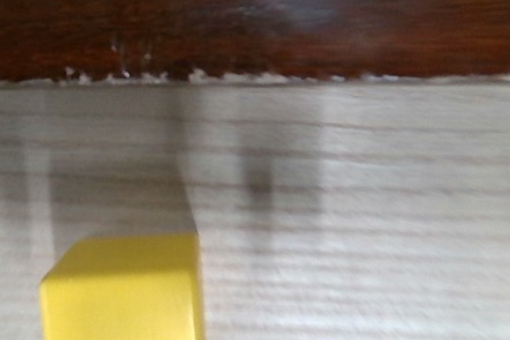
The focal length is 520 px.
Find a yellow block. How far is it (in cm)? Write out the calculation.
Pixel: (123, 329)
Opposite edges: (44, 336), (201, 328)
Apparent size = sqrt((201 - 44)**2 + (336 - 328)**2) = 157 px
Physical size ~ 4.4 cm
Distance from the camera = focal length * physical size / apparent size = 520 * 4.4 / 157 = 14.6 cm
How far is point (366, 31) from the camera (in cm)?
11.1
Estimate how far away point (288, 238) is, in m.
0.204
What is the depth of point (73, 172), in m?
0.203
